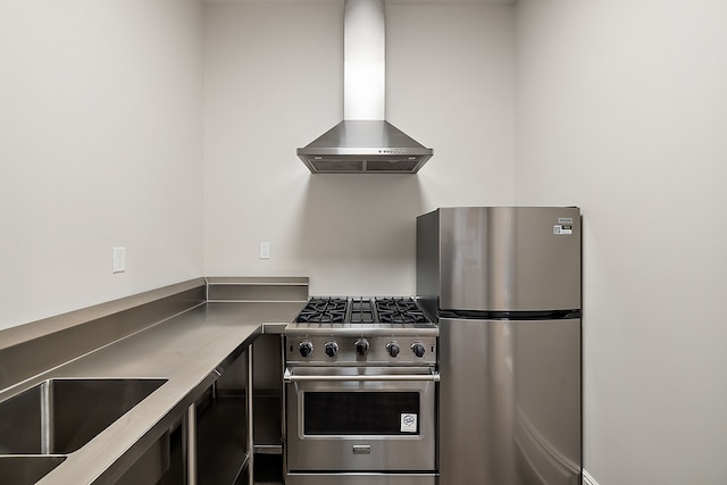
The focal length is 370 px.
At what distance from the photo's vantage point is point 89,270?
1371mm

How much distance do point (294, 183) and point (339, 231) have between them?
419mm

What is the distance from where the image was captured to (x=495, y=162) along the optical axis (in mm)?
2449

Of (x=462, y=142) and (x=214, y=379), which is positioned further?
(x=462, y=142)

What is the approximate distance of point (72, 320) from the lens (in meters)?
1.22

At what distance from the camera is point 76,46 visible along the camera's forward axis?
129cm

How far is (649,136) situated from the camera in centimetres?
130

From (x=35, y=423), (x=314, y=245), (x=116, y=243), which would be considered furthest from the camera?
(x=314, y=245)

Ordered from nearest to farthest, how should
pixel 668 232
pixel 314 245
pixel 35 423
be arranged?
pixel 35 423 < pixel 668 232 < pixel 314 245

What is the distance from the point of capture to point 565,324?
5.48 feet

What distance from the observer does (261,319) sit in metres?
1.89

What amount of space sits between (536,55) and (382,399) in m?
2.04

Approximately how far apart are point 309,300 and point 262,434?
80cm

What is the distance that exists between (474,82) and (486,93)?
0.11 meters

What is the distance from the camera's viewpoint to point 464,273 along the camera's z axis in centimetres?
168

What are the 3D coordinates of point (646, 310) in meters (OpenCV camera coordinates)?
(0.99, 0.24, 1.31)

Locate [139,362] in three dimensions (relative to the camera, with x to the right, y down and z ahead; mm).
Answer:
(-730, 392, 1220)

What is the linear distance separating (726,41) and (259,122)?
2.17 m

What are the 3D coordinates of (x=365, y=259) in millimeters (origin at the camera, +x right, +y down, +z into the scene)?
(11, 111, 2441)

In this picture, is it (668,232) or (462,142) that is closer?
(668,232)

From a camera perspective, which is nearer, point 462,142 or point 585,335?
point 585,335

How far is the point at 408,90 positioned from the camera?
2.43m

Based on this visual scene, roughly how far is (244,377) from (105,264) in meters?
0.72
